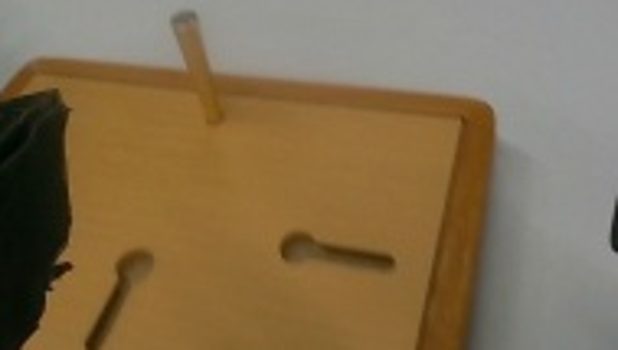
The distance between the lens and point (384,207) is one hundred ninety-four millimetres.
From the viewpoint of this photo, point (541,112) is two hundred thirty-eight millimetres away.
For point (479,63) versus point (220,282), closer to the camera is point (220,282).
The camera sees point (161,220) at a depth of two hundred one millimetres.
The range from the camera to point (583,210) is two hundred eleven millimetres.
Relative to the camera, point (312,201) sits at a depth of one hundred ninety-eight millimetres.
